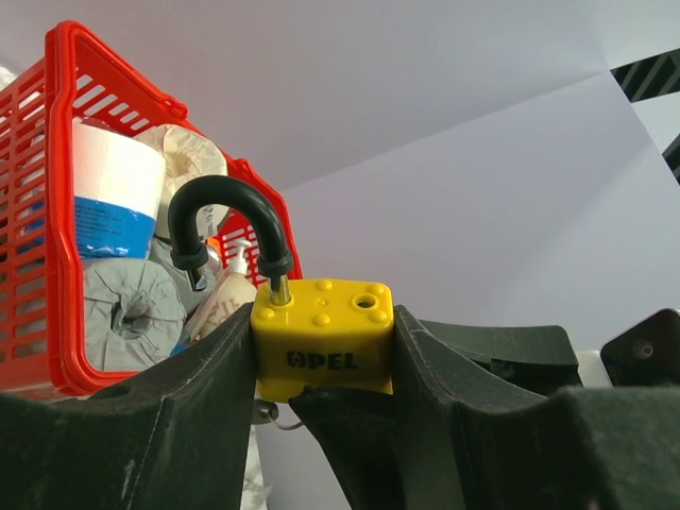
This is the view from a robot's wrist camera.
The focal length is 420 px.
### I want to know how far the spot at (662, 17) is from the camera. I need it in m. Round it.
Around 0.78 m

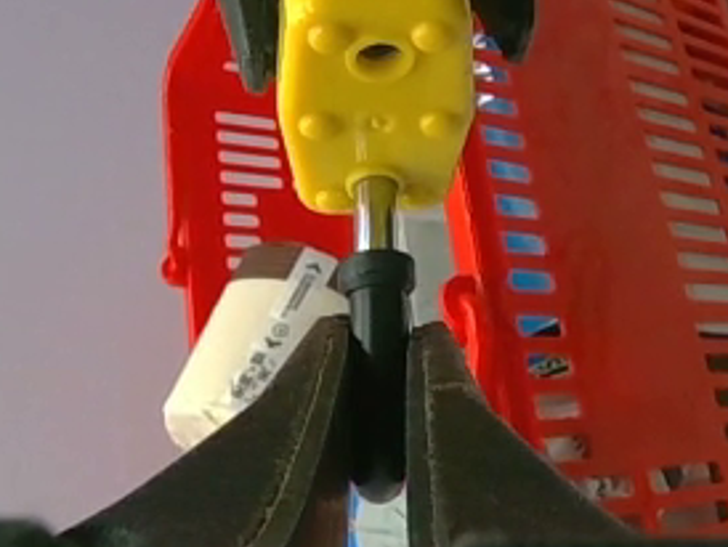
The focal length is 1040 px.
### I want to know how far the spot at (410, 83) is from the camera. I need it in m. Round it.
Around 0.13 m

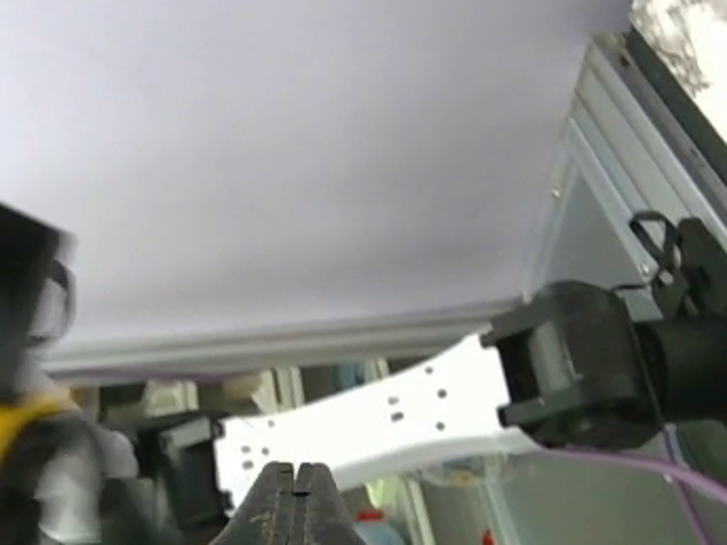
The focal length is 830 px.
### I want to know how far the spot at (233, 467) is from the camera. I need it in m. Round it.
Around 0.50 m

